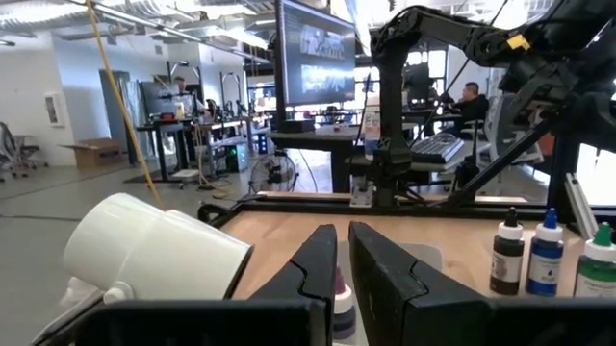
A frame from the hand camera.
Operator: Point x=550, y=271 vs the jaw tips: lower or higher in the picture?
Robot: Point x=550, y=271 is lower in the picture.
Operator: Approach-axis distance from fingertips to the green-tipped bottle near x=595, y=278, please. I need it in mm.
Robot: The fingertips would draw level with the green-tipped bottle near x=595, y=278 after a forward move of 191mm.
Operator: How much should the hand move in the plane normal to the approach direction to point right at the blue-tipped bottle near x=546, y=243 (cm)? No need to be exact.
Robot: The sideways and vertical offset from the gripper's axis to the blue-tipped bottle near x=546, y=243 is 29cm right and 16cm down.
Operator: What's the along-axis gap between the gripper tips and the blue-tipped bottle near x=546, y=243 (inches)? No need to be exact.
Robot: Projected onto the approach axis, the distance from the fingertips to the blue-tipped bottle near x=546, y=243 comes to 10in.
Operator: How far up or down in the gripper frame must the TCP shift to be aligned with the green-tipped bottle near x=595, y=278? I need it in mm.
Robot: The up/down offset of the green-tipped bottle near x=595, y=278 from the tool axis, in the gripper's own frame, is 170mm down.
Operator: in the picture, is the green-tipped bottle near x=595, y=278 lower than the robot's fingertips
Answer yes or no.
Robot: Yes.
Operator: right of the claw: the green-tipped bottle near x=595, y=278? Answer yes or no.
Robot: Yes
